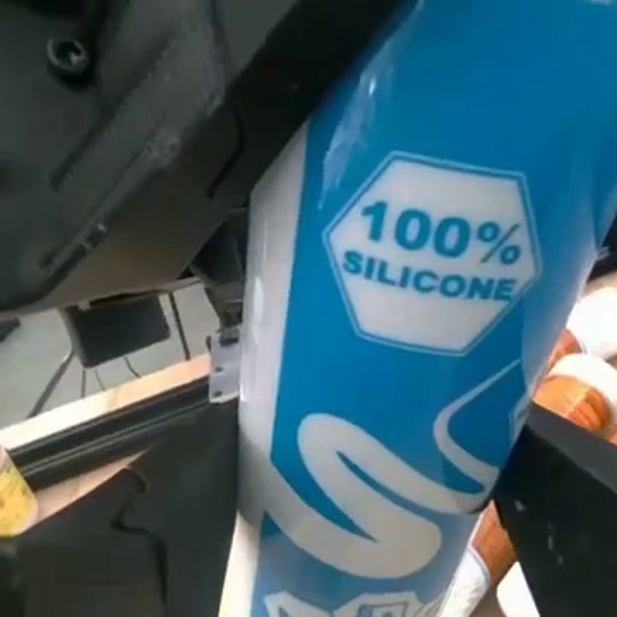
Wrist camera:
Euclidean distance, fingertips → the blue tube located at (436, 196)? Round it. 0.06 m
